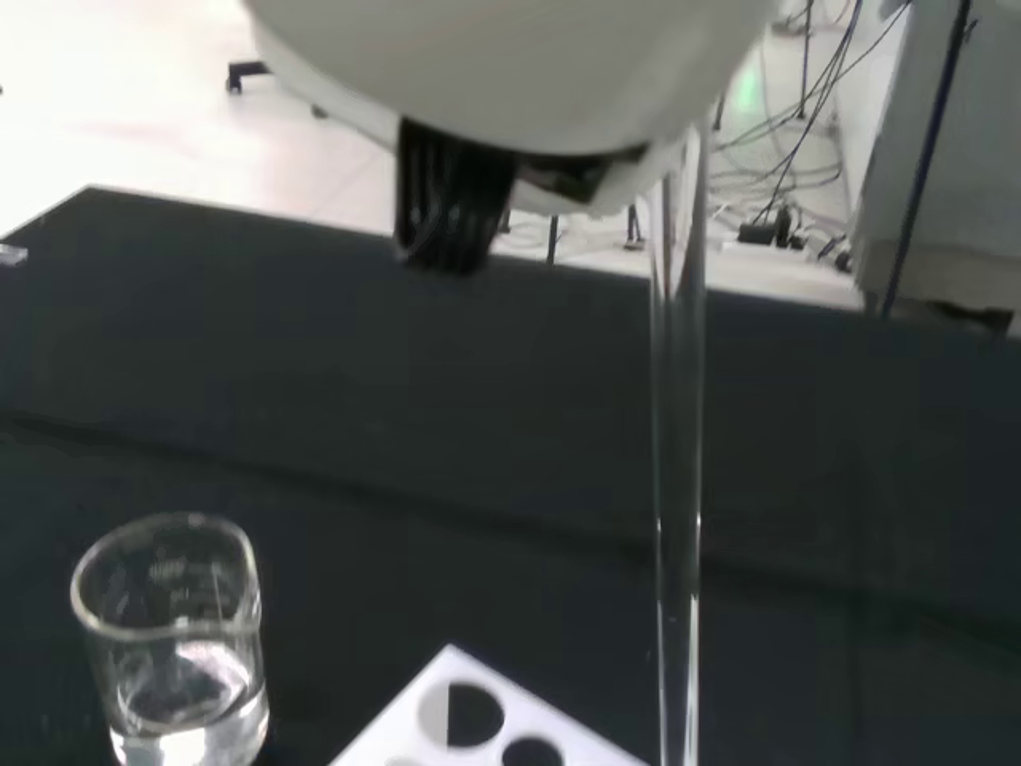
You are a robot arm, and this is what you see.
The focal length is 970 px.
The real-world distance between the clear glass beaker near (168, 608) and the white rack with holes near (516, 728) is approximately 6.8 inches.
